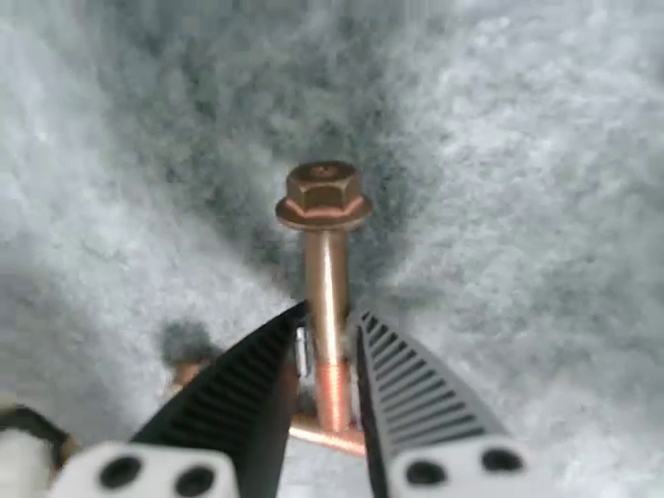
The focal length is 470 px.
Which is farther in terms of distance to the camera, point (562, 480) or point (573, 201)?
point (562, 480)

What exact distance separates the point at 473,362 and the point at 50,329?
0.119m

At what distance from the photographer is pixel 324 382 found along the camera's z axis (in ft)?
0.409

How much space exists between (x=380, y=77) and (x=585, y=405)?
110 millimetres

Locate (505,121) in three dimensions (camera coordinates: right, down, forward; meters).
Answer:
(0.038, -0.028, 0.104)

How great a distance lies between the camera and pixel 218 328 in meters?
0.130

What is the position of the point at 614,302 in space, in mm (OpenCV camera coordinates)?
(73, 14, 122)

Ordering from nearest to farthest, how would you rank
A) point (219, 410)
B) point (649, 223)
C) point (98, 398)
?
point (219, 410), point (649, 223), point (98, 398)

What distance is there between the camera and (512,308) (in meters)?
0.124

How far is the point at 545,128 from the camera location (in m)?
0.104

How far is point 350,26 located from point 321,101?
16 millimetres

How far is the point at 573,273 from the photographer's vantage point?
0.119 m

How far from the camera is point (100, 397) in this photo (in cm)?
14.3

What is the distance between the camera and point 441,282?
4.78 inches

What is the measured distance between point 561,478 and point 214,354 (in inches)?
4.55

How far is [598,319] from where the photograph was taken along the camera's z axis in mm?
124

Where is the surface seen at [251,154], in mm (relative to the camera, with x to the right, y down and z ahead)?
(-19, -22, 109)

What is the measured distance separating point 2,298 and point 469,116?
0.130m

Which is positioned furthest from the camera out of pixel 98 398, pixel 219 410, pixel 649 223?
pixel 98 398

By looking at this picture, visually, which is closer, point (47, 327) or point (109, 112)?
point (109, 112)

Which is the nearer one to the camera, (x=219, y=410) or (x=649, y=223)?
(x=219, y=410)

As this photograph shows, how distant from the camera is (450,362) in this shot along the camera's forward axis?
13.2 cm

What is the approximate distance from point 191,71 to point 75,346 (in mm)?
86
